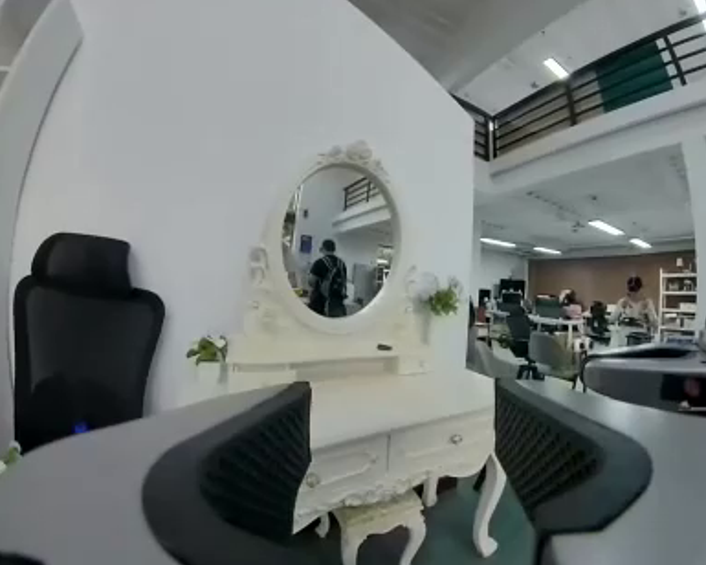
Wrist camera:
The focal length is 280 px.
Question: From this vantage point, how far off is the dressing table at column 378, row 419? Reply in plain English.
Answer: Seen from the camera, the dressing table at column 378, row 419 lies at a depth of 67.6 cm.

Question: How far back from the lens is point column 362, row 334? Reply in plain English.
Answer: The distance between the camera and point column 362, row 334 comes out to 104.1 cm.

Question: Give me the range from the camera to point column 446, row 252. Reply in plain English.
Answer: From the viewpoint of this photo, point column 446, row 252 is 123.0 cm away.

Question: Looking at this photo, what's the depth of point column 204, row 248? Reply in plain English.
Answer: From the viewpoint of this photo, point column 204, row 248 is 90.5 cm away.

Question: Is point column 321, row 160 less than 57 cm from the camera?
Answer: No

